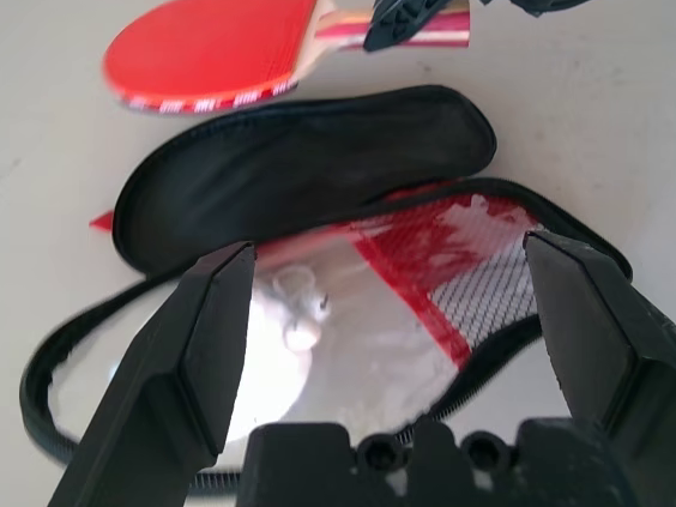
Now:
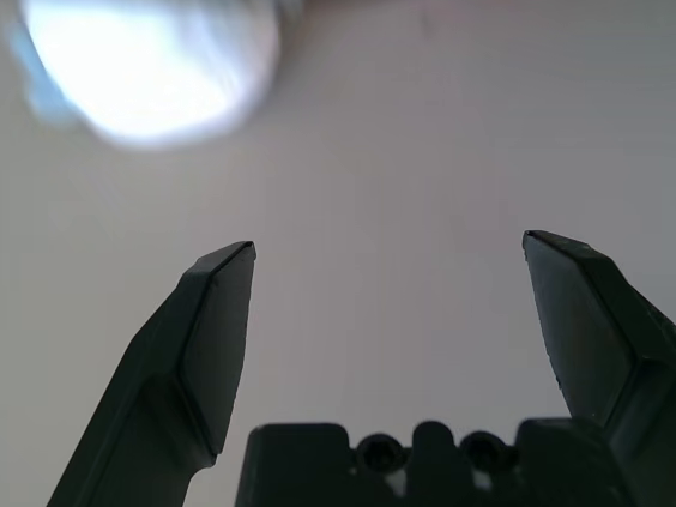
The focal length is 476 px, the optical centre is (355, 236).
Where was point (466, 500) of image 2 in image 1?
on the gripper
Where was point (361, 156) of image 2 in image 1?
hidden
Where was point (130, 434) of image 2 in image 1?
on the gripper
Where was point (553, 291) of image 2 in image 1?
on the gripper
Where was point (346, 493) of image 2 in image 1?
on the gripper
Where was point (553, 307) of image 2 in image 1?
on the gripper
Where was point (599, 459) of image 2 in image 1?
on the gripper
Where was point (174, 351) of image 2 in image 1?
on the gripper
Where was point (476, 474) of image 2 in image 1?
on the gripper
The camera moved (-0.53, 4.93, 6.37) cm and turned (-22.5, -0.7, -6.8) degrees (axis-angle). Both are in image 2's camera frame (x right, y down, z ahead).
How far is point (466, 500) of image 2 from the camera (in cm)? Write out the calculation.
Same point in image 1: it moves with the camera, so can't triangulate
Depth ≈ 5.5 cm
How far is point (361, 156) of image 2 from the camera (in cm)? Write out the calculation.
Same point in image 1: hidden, so can't triangulate
Depth ≈ 19.5 cm
